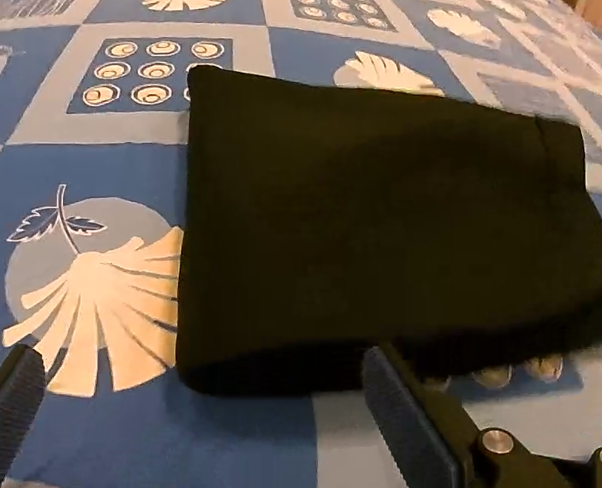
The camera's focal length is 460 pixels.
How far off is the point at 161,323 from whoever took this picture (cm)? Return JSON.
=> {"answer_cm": 23.2}
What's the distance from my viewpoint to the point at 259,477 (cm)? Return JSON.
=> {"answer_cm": 18.8}
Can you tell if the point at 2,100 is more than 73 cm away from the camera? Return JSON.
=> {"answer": false}
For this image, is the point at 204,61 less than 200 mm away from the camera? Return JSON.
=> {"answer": false}
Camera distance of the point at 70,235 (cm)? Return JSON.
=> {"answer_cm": 25.7}
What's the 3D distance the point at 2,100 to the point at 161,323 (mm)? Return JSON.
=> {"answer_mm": 296}
